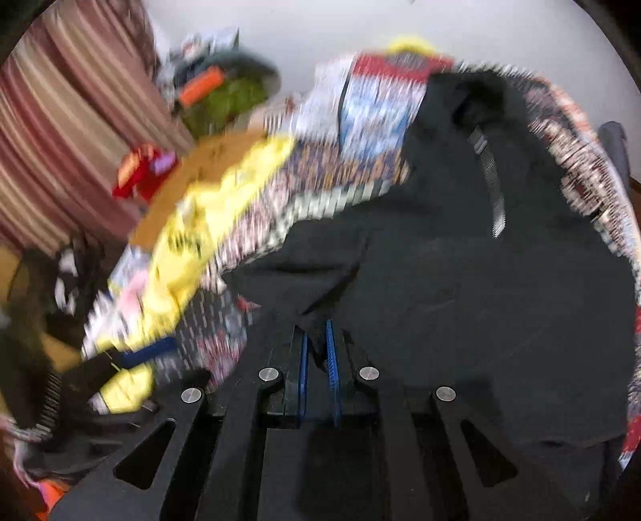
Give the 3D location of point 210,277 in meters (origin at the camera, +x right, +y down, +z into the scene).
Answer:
(-0.156, 0.018, 0.358)

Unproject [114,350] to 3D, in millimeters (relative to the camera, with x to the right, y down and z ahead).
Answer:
(-159, 68, 143)

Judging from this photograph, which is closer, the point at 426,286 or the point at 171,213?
the point at 426,286

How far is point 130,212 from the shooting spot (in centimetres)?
119.9

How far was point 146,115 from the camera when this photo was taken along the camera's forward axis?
3.702 ft

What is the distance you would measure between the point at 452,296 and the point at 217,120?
153.2 centimetres

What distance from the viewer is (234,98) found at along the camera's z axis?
1203 millimetres

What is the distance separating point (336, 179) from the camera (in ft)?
1.259

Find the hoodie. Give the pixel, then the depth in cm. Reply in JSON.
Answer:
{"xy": [480, 280], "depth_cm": 18.5}

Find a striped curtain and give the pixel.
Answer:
[60,140]

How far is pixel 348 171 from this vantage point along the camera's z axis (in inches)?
14.68

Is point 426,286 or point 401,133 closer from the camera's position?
point 426,286

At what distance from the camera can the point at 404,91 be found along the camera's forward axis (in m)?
0.379

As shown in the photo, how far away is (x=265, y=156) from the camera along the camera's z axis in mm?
475

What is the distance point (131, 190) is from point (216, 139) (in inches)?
19.18

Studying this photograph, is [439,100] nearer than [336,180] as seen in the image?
Yes

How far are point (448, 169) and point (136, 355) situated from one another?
358 mm

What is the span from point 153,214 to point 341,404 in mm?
785

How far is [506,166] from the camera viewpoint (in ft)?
0.589
